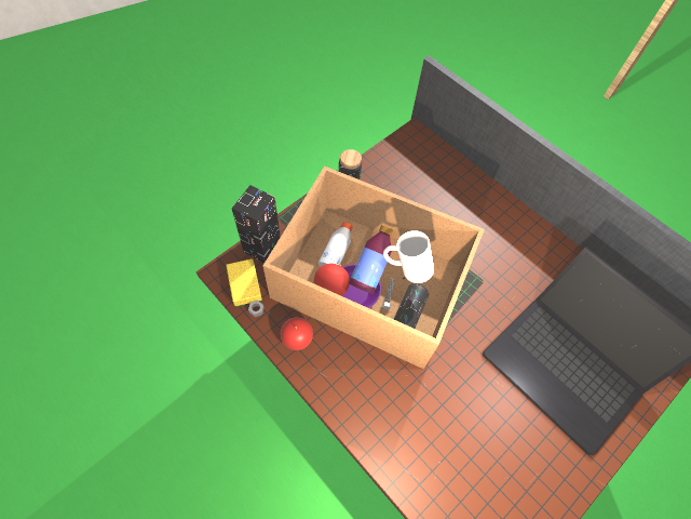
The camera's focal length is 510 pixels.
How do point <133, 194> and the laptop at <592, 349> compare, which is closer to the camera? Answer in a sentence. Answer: I'd say the laptop at <592, 349>.
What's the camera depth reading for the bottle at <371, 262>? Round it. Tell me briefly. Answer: About 112 centimetres.
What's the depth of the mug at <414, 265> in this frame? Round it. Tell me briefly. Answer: Roughly 106 centimetres.
